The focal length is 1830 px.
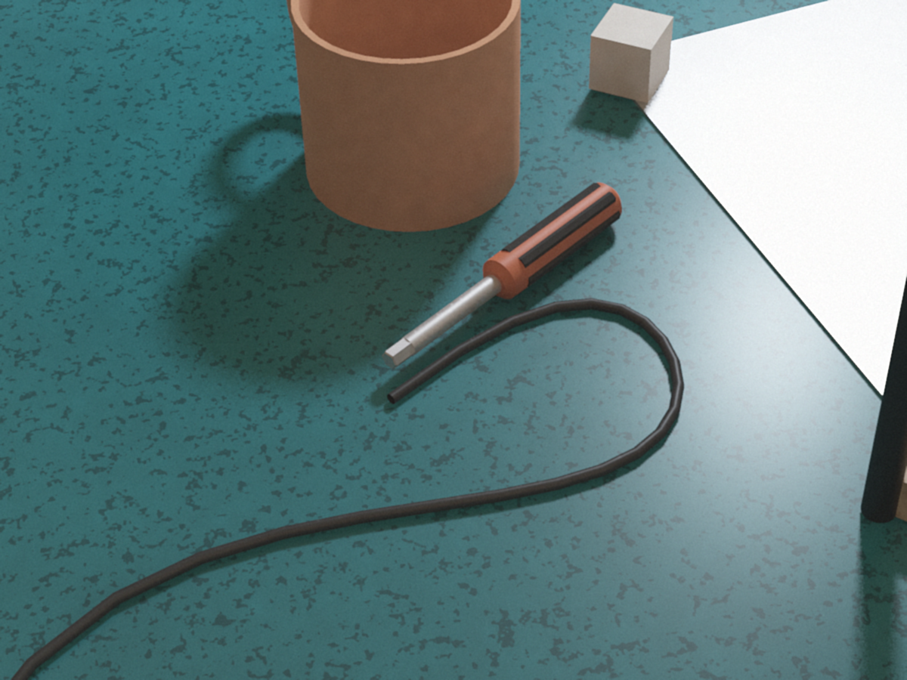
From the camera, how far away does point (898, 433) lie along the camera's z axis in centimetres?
58.2

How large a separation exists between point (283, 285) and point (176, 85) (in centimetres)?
14.7

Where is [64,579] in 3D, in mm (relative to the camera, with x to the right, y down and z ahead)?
(-128, 79, 603)

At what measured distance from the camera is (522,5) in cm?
85.1

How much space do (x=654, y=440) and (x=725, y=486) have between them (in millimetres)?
30

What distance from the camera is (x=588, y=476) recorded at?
2.060 feet

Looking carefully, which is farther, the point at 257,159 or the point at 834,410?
the point at 257,159

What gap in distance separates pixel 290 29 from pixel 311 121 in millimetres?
132

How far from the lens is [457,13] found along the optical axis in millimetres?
757

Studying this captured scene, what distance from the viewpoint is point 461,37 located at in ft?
2.506

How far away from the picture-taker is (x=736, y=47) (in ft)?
2.687

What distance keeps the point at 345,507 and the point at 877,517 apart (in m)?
0.179

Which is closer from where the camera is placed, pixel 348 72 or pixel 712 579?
pixel 712 579

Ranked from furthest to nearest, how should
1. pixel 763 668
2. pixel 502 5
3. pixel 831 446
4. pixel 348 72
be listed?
pixel 502 5 → pixel 348 72 → pixel 831 446 → pixel 763 668

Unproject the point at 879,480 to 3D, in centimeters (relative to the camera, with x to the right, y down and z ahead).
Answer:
(14.0, 4.6, 59.9)

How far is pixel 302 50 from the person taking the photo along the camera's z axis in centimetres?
70.1

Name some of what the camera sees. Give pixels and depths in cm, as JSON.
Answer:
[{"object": "cube", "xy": [630, 52], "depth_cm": 77.6}]

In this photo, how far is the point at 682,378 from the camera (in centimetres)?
66.2
